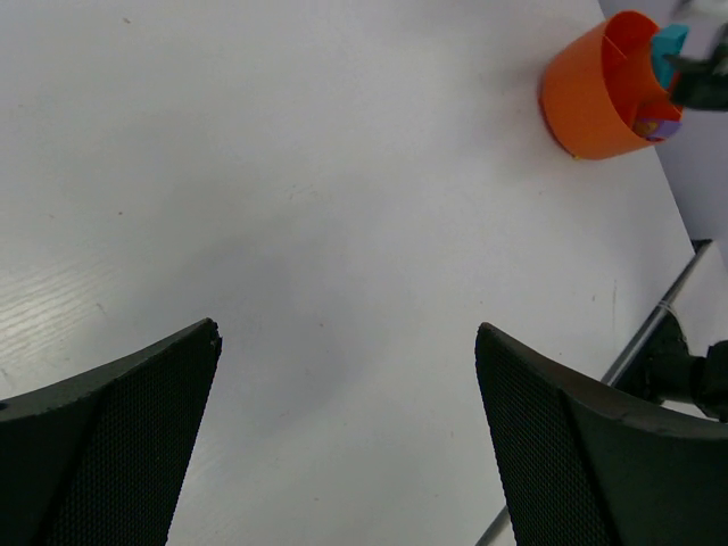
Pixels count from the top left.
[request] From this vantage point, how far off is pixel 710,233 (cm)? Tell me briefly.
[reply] From the lens, pixel 710,233 is about 72.4 cm away.
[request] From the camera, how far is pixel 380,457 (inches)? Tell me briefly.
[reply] From the lens, pixel 380,457 is about 15.6 in away.
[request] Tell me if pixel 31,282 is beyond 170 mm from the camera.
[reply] Yes
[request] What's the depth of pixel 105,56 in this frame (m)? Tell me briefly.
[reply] The camera sees pixel 105,56 at a depth of 0.310 m.
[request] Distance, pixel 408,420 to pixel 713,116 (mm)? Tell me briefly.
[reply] Measured in 3D, the distance from pixel 408,420 to pixel 713,116 is 618 mm.
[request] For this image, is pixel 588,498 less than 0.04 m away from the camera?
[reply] No
